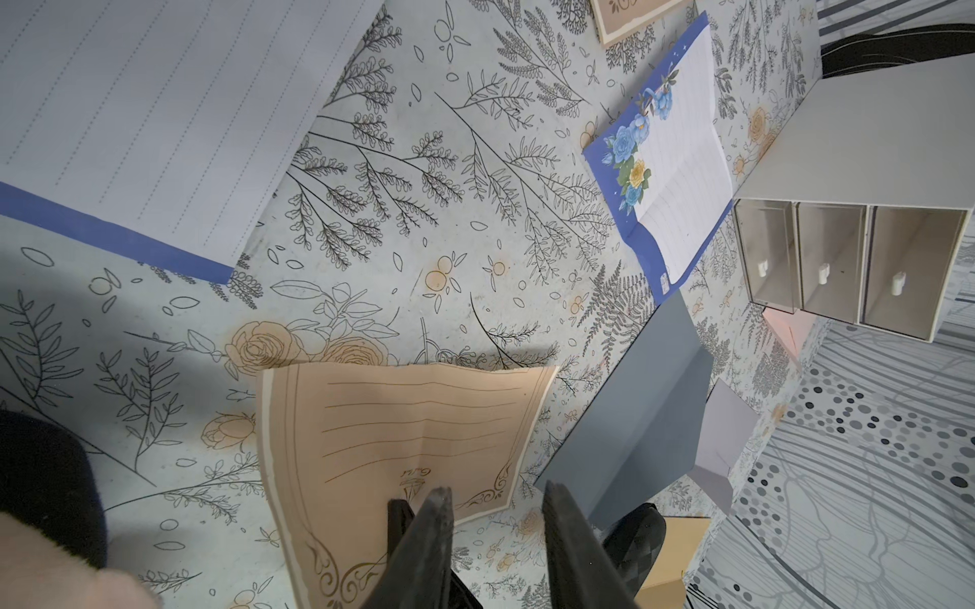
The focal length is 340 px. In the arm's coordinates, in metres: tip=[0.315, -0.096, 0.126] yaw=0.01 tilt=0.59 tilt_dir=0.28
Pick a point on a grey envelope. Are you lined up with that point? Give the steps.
Grey envelope: pixel (627, 449)
Where the gripper would land: (378, 344)
Offset right in the picture ≈ 0.241 m
Offset up in the picture ≈ -0.171 m
Picture right, in the arm's axes = (cos(yaw), sin(yaw)) = (cos(0.01), sin(0.01)) = (1.000, 0.010)
Picture up, in the arm's axes = (-sin(yaw), cos(yaw)) = (-0.010, 1.000)
Move = offset right × picture right + offset up × picture up = 0.241 × (1.000, 0.010) + (-0.171) × (-0.010, 1.000) = (0.243, -0.169) m
Goal = tip + move = (0.315, -0.096) + (0.243, -0.169) = (0.558, -0.265) m
Distance to move = √(0.243² + (-0.169)²) = 0.296 m
Lined up (within 0.02 m)? 0.296 ≥ 0.02, so no
